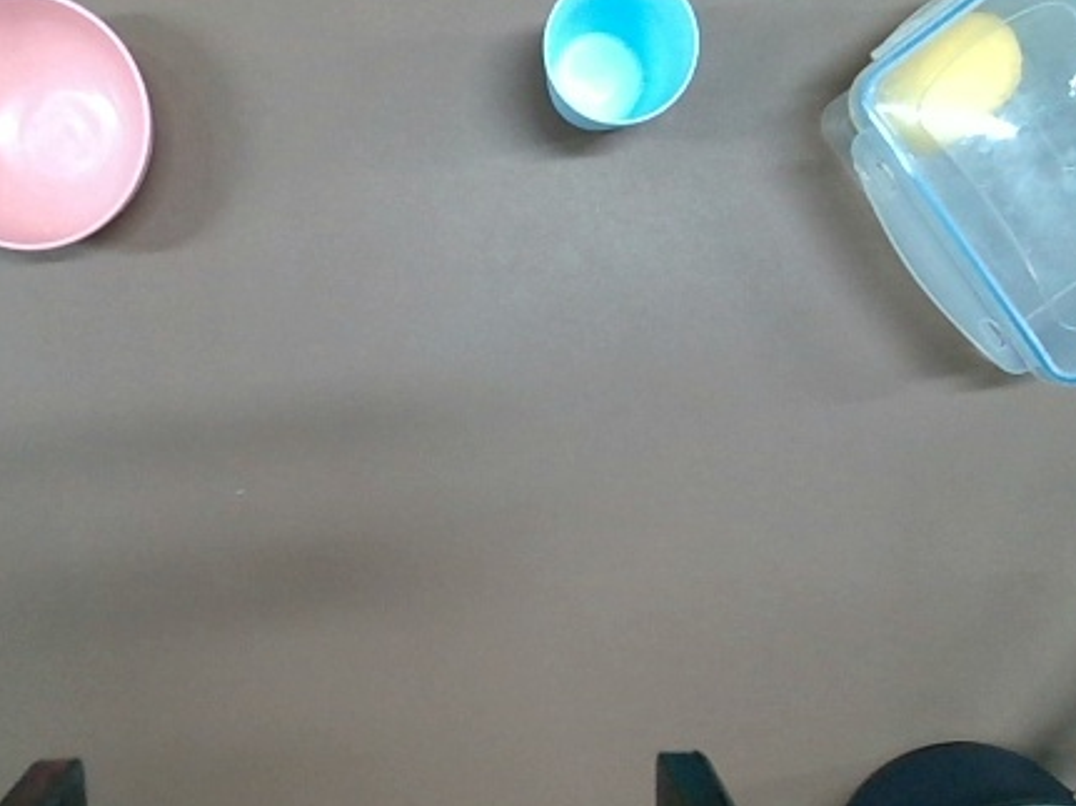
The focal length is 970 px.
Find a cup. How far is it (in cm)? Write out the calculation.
Location: (620, 31)
Endpoints: (545, 58), (698, 33)
Span in the image = √((698 − 545)² + (58 − 33)²) = 155 px
True span ≈ 8.3 cm
Distance = focal length × true span ÷ span in the image = 970 × 8.3 ÷ 155 = 51.9 cm
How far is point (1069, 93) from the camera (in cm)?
50.0
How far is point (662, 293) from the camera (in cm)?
56.7
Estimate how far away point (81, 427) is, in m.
0.584
